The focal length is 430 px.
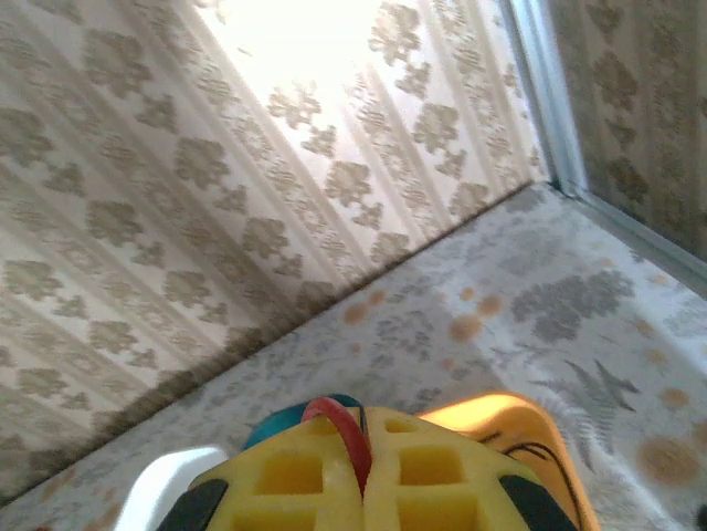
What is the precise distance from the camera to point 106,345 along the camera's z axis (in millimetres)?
651

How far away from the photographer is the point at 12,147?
479mm

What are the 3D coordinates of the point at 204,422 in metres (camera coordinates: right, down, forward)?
(-0.231, 0.239, 0.654)

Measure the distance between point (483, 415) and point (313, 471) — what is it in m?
0.374

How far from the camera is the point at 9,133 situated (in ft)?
1.547

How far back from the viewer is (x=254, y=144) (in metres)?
0.542

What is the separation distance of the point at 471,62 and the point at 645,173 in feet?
0.815

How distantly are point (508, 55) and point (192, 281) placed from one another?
0.530m

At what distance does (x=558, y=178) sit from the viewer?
25.32 inches

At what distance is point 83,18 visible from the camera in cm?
43.2

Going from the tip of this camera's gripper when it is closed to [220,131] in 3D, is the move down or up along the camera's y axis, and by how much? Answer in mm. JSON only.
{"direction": "up", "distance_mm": 198}

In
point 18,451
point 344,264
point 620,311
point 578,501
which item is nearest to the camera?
point 578,501

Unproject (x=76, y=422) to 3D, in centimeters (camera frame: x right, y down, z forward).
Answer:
(-47.3, 26.4, 72.0)

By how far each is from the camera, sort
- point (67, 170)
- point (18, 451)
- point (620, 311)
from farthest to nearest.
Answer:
point (18, 451), point (67, 170), point (620, 311)

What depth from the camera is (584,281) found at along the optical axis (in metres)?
0.496

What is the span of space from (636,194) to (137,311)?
701mm

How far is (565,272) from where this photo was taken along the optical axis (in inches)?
20.39

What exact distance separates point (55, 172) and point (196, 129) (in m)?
0.171

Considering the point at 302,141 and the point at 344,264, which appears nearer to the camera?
the point at 302,141

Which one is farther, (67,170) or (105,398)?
(105,398)

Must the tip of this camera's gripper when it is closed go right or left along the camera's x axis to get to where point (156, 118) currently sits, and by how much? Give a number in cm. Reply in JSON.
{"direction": "left", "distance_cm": 23.5}

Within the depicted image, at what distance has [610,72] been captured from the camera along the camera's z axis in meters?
0.454

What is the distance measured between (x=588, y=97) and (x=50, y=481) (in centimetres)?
102.8

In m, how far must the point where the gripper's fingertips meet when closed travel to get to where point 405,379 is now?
0.451

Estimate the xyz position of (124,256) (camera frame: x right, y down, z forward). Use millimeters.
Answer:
(-315, -12, 581)

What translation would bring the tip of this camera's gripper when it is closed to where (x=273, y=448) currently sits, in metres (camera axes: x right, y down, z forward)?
(-0.015, -0.005, -0.021)
